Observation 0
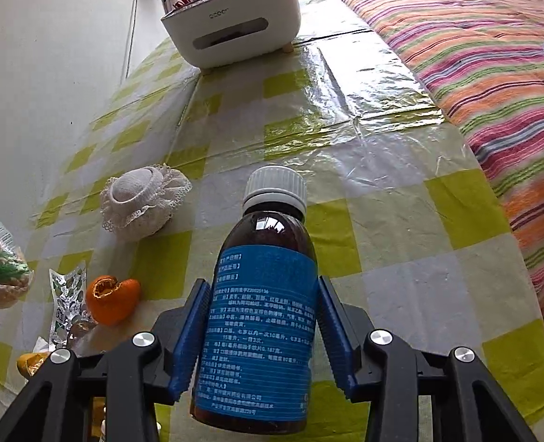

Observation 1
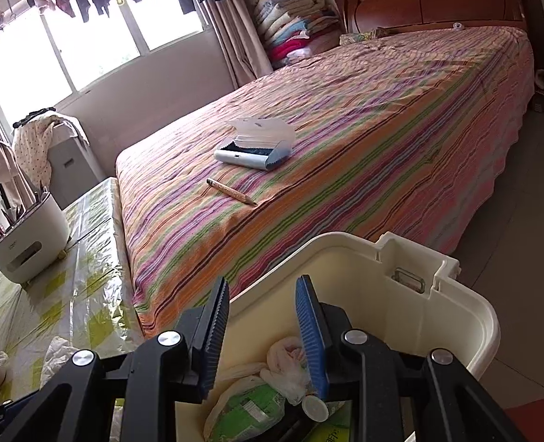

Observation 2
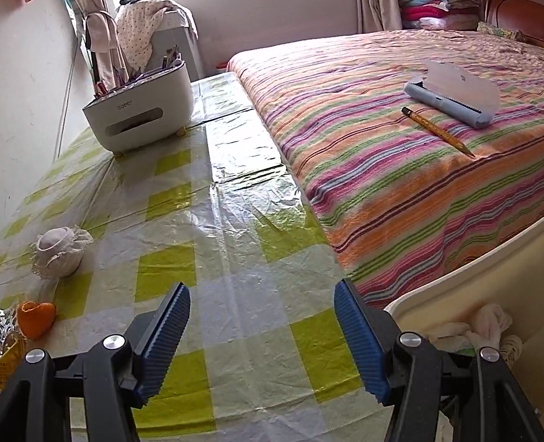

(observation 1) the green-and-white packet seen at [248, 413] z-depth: 0.199 m
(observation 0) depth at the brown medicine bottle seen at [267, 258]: 0.101 m
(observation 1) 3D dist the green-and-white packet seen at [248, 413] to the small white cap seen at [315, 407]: 0.056 m
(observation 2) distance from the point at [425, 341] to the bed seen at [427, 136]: 0.300 m
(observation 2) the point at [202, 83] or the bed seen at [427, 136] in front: the bed seen at [427, 136]
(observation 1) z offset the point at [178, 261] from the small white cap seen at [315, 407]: 0.111 m
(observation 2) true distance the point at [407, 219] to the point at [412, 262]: 0.041 m
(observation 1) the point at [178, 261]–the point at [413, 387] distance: 0.292 m
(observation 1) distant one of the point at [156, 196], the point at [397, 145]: the point at [156, 196]
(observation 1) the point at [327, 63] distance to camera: 1.230 m
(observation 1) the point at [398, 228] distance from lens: 0.439 m
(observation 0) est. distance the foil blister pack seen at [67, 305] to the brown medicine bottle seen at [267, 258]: 0.203 m
